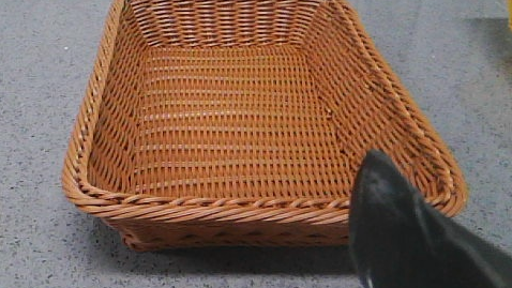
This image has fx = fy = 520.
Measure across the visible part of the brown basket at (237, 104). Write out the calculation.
Physical span ≈ 24.2 cm
Opposite edges: (76, 121), (419, 111)
Apparent span = √((419 − 76)² + (121 − 111)²) = 343 px
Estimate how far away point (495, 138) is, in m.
0.463
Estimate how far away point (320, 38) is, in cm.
54.4
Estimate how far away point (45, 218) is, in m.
0.374
